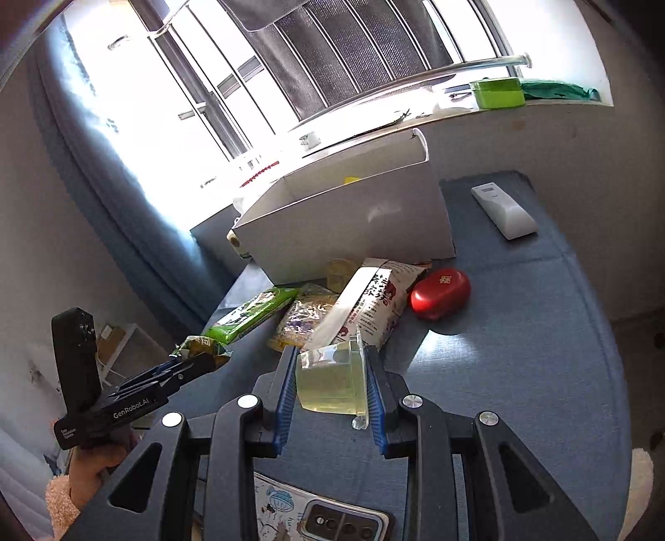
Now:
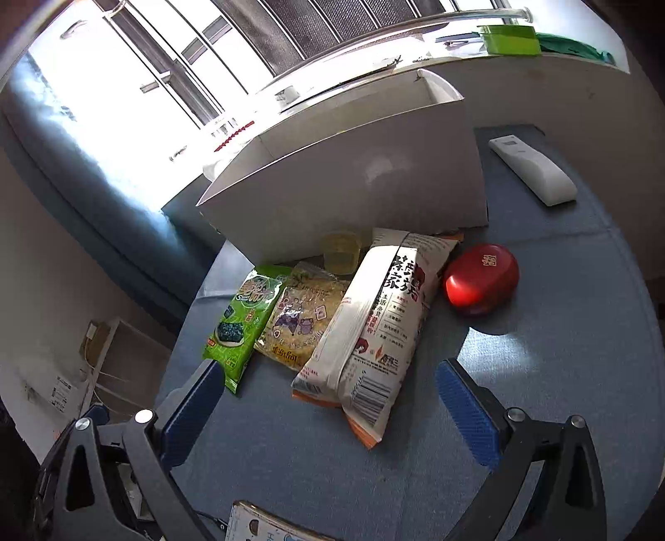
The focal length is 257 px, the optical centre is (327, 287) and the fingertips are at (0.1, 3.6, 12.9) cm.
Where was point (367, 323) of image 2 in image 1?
[349, 317]
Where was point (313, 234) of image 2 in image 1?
[319, 261]
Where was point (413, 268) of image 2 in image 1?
[386, 283]
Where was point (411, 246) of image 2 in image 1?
[387, 268]
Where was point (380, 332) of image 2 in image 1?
[358, 323]
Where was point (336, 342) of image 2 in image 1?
[325, 330]
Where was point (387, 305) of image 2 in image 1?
[364, 306]
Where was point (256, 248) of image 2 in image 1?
[276, 271]
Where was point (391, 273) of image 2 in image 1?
[370, 285]
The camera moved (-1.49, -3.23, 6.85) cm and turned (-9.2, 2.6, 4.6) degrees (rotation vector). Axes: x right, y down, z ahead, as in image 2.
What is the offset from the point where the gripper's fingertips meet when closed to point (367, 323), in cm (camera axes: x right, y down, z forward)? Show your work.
Match in image 1: (349, 317)
Lens distortion: small
Without the rotation = (349, 317) rotated by (9.2, -2.6, -4.6) degrees = (338, 274)
Shift in y = 274 - 323 = -49 px
Pixels from centre = 274 - 287 = -13 px
Depth = (focal length × move down - pixels from centre × move ahead) / shift = (257 × (-3.23) - (-13) × 6.85) / (-49) = (-830.11 - (-89.05)) / (-49) = -741.06 / (-49) = 15.1 cm
Right of the camera = (x - centre x) × depth / focal length = (367 - 327) × 15.1 / 257 = 2.4 cm
Down from the camera = (y - centre y) × depth / focal length = (323 - 287) × 15.1 / 257 = 2.1 cm
From the fingertips = (right, down, depth) - fingertips = (2.4, 2.1, 15.1) - (0.1, 3.6, 12.9) = (2.3, -1.5, 2.2) cm
Between the fingers? no
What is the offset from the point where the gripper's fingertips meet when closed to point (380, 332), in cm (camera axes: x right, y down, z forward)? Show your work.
Match in image 1: (358, 323)
Lens distortion: small
Without the rotation = (358, 323) rotated by (9.2, -2.6, -4.6) degrees = (347, 279)
Shift in y = 279 - 332 = -53 px
Pixels from centre = 279 - 287 = -8 px
Depth = (focal length × move down - pixels from centre × move ahead) / shift = (257 × (-3.23) - (-8) × 6.85) / (-53) = (-830.11 - (-54.8)) / (-53) = -775.31 / (-53) = 14.6 cm
Right of the camera = (x - centre x) × depth / focal length = (380 - 327) × 14.6 / 257 = 3.0 cm
Down from the camera = (y - centre y) × depth / focal length = (332 - 287) × 14.6 / 257 = 2.6 cm
From the fingertips = (right, down, depth) - fingertips = (3.0, 2.6, 14.6) - (0.1, 3.6, 12.9) = (2.9, -1.0, 1.7) cm
Between the fingers? no
